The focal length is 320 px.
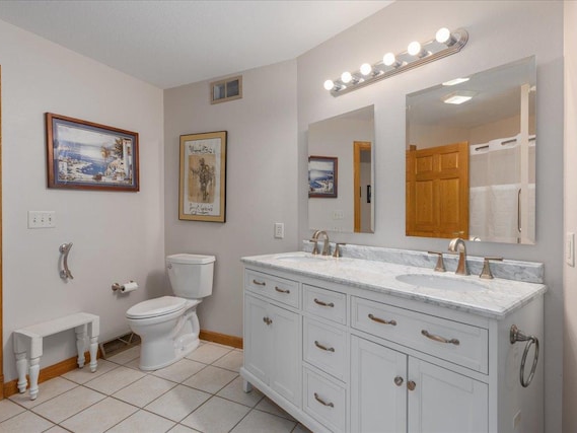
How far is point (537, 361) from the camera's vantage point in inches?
48.8

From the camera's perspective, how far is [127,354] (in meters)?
2.62

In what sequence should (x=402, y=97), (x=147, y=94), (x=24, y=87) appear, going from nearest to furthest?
(x=402, y=97) → (x=24, y=87) → (x=147, y=94)

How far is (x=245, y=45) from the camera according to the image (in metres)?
2.29

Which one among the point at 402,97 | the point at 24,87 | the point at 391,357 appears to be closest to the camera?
the point at 391,357

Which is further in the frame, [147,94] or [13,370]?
[147,94]

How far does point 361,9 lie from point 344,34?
0.24m

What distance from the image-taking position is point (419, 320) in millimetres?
1142

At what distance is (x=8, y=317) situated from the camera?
80.5 inches

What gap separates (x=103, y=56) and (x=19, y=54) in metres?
0.54

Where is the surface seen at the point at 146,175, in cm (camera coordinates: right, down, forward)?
(-133, -38, 300)

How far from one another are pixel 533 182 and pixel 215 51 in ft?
7.23

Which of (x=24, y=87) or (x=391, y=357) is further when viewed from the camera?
(x=24, y=87)

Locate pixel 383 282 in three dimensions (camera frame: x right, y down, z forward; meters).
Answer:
(0.40, 0.28, 1.33)

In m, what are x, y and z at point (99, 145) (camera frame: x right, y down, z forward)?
(-1.53, -0.58, 2.59)

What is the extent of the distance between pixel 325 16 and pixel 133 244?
2.40 m

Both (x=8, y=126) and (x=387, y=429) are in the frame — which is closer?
(x=387, y=429)

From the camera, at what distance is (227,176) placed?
278 cm

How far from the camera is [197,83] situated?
2942 mm

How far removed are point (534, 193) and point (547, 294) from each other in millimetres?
430

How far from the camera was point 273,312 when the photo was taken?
5.92 feet

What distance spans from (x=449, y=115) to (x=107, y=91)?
103 inches

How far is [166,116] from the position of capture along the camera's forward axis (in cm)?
314
